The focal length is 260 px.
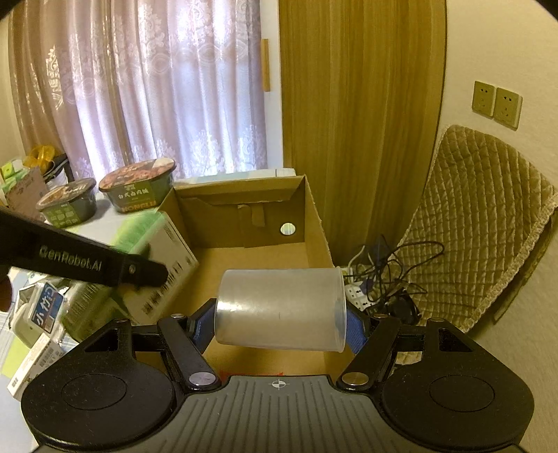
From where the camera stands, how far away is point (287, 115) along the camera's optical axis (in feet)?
2.086

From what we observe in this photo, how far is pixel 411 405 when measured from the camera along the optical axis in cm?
4.4

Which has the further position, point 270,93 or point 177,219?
point 270,93

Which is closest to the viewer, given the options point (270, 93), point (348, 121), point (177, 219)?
point (177, 219)

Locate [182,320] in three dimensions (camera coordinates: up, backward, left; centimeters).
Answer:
(-3.2, -9.7, 3.9)

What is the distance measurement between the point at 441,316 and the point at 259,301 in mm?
714

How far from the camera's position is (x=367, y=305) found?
2.200 feet

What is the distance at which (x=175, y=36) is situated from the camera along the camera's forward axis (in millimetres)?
1037

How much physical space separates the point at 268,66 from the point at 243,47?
0.513m

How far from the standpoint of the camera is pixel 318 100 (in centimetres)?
61.5

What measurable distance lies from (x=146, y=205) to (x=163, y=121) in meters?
1.066

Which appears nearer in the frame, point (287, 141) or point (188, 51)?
point (287, 141)

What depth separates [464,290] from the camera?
52.6 cm

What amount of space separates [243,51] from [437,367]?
1.537 m

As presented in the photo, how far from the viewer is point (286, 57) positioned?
1.758ft

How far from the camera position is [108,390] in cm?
4.4

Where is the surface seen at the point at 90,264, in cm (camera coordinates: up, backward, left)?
(-1.0, -9.6, 8.5)

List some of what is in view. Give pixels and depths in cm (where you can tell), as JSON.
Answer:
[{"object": "pink curtain", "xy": [157, 87], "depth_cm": 120.8}, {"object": "clear plastic cup", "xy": [281, 308]}]
